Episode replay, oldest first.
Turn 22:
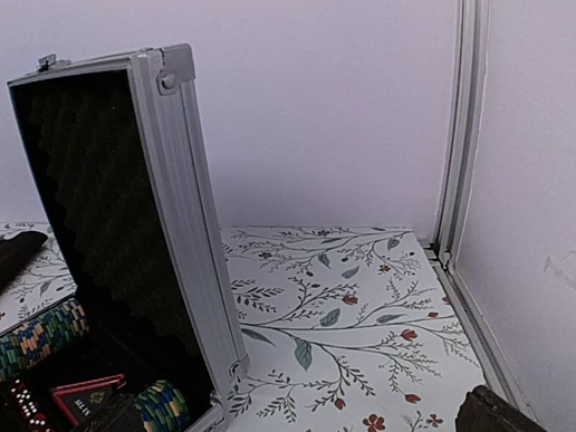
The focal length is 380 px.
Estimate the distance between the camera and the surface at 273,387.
27.7 cm
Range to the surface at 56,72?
17.1 cm
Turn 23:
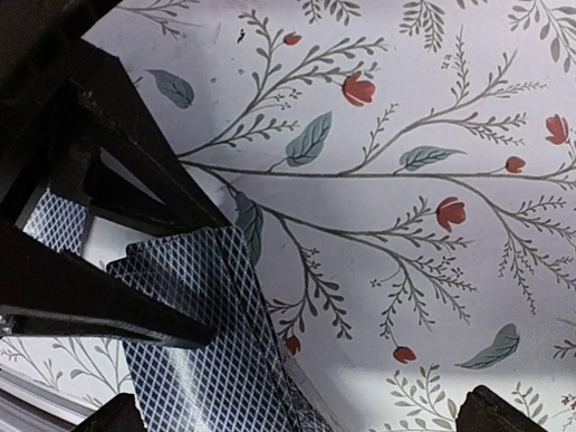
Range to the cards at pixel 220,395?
12.0 cm
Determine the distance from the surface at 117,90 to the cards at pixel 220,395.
10.4 cm
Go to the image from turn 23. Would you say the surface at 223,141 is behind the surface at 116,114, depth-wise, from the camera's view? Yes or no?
yes
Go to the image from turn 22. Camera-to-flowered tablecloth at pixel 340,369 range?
29.3 cm
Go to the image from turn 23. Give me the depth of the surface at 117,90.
10.1 cm
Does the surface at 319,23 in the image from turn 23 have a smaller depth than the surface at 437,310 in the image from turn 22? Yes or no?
yes
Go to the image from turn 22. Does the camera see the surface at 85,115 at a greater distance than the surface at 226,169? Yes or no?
no
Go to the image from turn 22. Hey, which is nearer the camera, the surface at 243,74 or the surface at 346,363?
the surface at 346,363
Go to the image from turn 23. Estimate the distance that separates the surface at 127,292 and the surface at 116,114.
5.0 cm
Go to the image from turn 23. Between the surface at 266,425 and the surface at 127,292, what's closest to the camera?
the surface at 127,292
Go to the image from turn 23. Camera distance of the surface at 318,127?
13.6 cm
